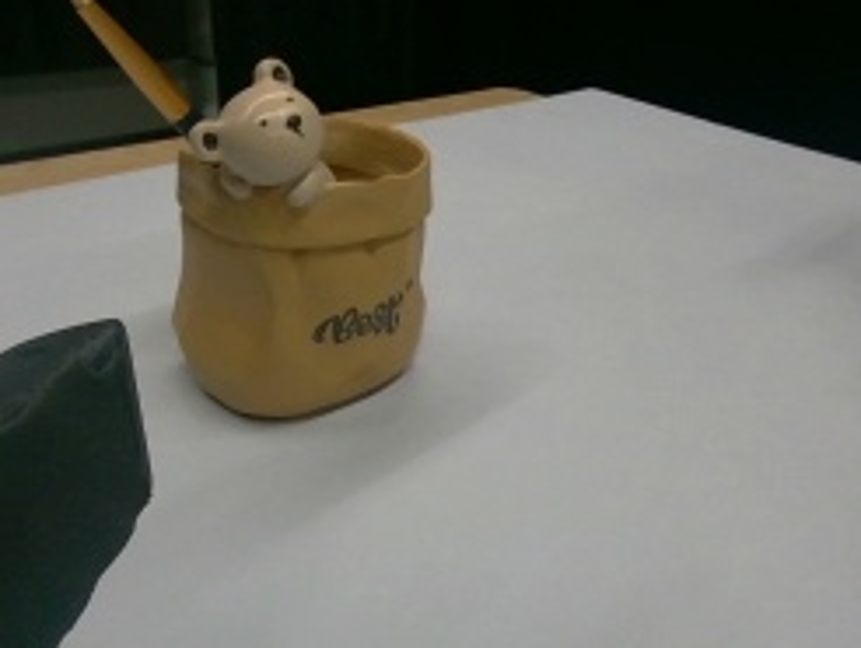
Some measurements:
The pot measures 73mm across.
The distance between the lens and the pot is 221mm.
